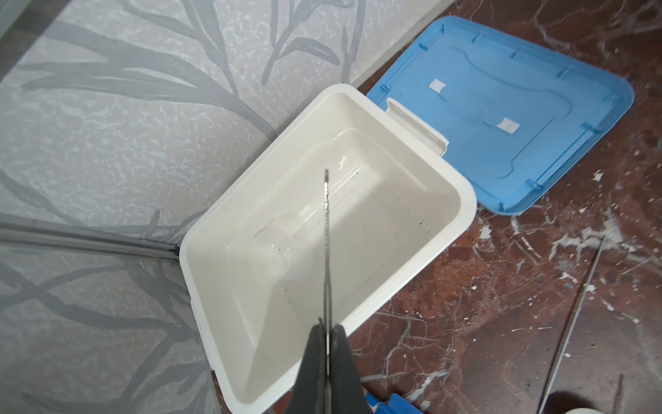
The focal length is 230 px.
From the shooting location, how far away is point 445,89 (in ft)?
1.403

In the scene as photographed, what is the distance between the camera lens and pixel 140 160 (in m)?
0.426

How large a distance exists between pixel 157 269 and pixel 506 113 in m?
0.788

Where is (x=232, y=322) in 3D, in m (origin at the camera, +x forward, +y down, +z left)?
(0.309, 0.145, 0.129)

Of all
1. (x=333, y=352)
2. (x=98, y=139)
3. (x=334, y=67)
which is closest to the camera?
(x=333, y=352)

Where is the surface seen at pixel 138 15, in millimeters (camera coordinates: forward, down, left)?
(298, -229, 246)

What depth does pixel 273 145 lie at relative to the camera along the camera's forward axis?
31.8cm

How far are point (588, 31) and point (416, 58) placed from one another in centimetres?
26.0

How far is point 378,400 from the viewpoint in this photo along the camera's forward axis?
13.35 inches

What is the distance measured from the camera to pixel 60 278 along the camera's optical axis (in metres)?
0.408

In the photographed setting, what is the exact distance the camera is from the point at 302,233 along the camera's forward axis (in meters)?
0.457

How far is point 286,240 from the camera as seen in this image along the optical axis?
461 mm

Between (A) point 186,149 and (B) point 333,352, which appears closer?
(B) point 333,352

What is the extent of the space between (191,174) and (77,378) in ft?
1.161

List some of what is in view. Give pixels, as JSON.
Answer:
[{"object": "thin metal rod", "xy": [326, 233]}, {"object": "open white bin", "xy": [376, 286]}, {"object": "clear beaker", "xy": [272, 251]}]

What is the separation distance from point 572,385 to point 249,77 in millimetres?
622

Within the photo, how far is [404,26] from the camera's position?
513mm

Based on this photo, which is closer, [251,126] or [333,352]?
[333,352]
